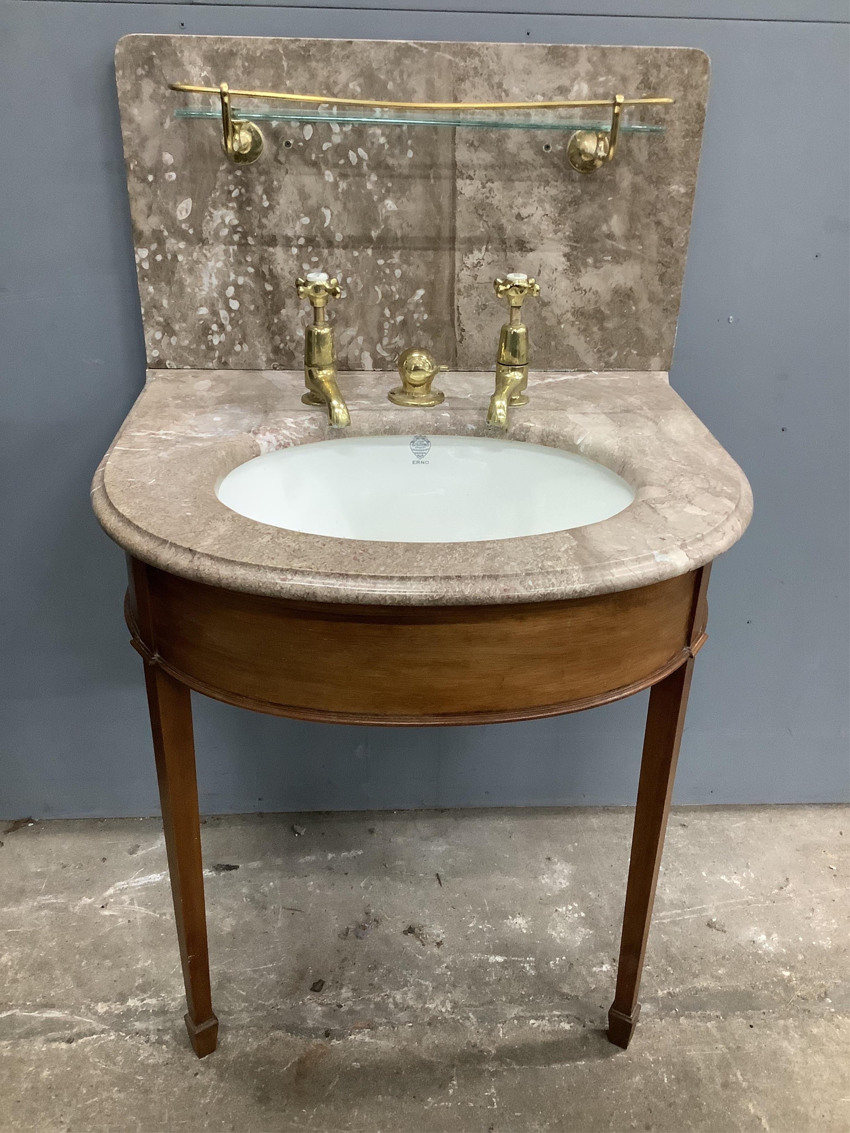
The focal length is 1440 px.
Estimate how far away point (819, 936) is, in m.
1.950
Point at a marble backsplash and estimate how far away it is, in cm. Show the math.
Position in the image: (406, 203)
Opposite edges: (129, 198), (691, 207)
Apparent span = sqrt((691 - 129)^2 + (207 - 198)^2) = 562 px
True span ≈ 66.1 cm
Depth = focal length * true span / apparent span = 1440 * 66.1 / 562 = 169.4 cm
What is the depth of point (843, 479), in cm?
194.4
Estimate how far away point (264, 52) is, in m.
1.620
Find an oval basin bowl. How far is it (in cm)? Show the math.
Position in the image: (424, 491)
Opposite edges: (217, 491), (631, 491)
Apparent span = 631 - 217 = 414 px
True span ≈ 47.7 cm
Depth = focal length * true span / apparent span = 1440 * 47.7 / 414 = 165.9 cm
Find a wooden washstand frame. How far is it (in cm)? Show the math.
Position in the image: (410, 691)
Opposite edges: (152, 709), (687, 700)
Apparent span = sqrt((687 - 152)^2 + (709 - 700)^2) = 535 px
True span ≈ 51.3 cm
Depth = focal length * true span / apparent span = 1440 * 51.3 / 535 = 138.1 cm
